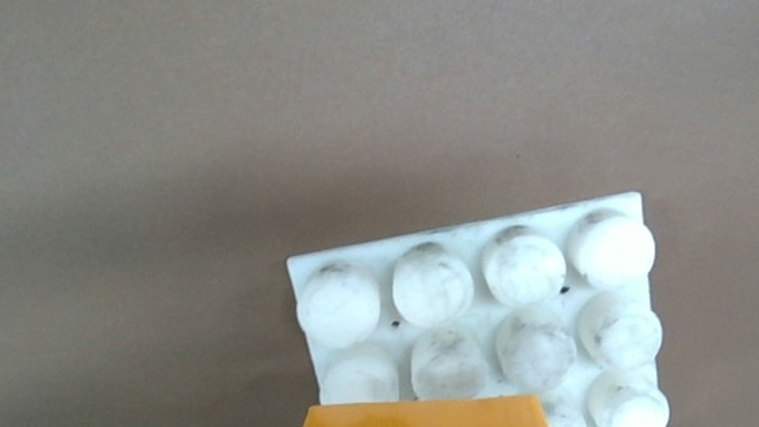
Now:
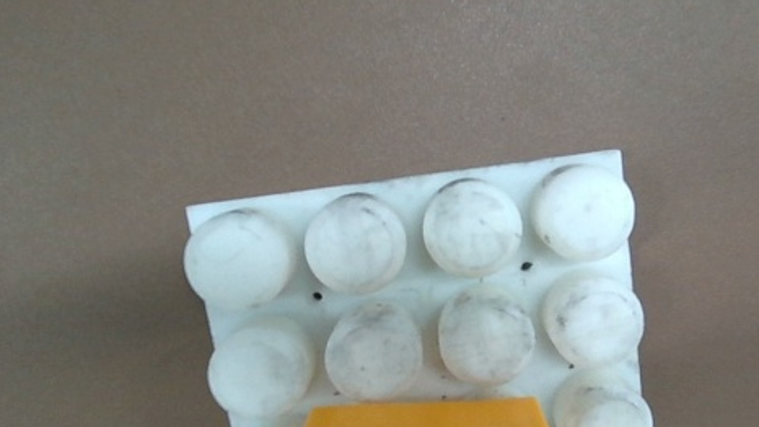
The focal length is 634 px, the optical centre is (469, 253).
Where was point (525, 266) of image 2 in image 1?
[563, 290]
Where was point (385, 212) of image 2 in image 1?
[457, 264]
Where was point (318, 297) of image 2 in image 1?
[396, 324]
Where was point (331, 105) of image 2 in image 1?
[398, 166]
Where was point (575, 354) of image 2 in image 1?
[609, 364]
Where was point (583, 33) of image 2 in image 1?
[606, 94]
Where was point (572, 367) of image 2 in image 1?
[604, 370]
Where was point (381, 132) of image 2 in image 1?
[441, 186]
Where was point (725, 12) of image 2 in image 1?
[724, 69]
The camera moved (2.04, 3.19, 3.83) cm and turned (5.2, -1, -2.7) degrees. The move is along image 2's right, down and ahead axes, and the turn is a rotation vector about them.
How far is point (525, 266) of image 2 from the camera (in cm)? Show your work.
Same point in image 1: (563, 290)
Lens distortion: small
Corrected for the turn = (563, 290) rotated by (-5.2, 1, 2.7) degrees = (572, 353)
Disparity in y = 353 - 266 = 87 px
Pixels from centre = 353 - 253 = 100 px
Depth = (focal length * move down - pixels from centre * move ahead) / disparity = (634 * 3.19 - 100 * 3.83) / 87 = (2022.46 - 383) / 87 = 1639.46 / 87 = 18.8 cm
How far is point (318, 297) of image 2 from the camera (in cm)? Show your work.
Same point in image 1: (396, 324)
Lens distortion: small
Corrected for the turn = (396, 324) rotated by (-5.2, 1, 2.7) degrees = (402, 379)
Disparity in x = 402 - 318 = 84 px
Pixels from centre = 402 - 469 = -67 px
Depth = (focal length * move right - pixels from centre * move ahead) / disparity = (634 * 2.04 - (-67) * 3.83) / 84 = (1293.36 - (-256.61)) / 84 = 1549.97 / 84 = 18.5 cm
